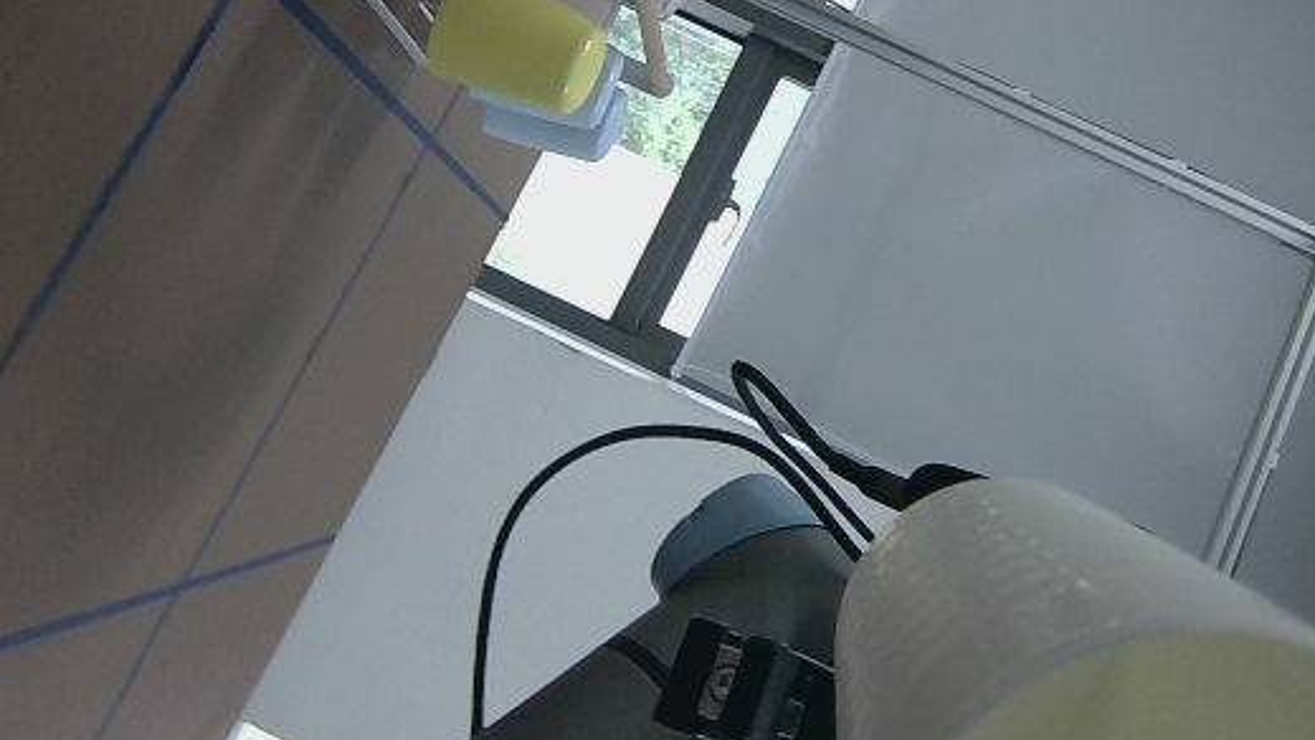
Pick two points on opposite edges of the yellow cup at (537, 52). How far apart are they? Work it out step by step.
Actual span ≈ 9.4 cm
Opposite edges: (442, 5), (594, 81)
Apparent span = √((594 - 442)² + (81 - 5)²) = 170 px
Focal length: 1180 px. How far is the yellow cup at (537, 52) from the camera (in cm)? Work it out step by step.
Depth = focal length · actual span / apparent span = 1180 · 9.4 / 170 = 65.2 cm
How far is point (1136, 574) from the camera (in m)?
0.174
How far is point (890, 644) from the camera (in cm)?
18.4
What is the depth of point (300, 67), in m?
0.697
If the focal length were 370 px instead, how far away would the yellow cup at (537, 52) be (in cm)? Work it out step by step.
Depth = focal length · actual span / apparent span = 370 · 9.4 / 170 = 20.5 cm
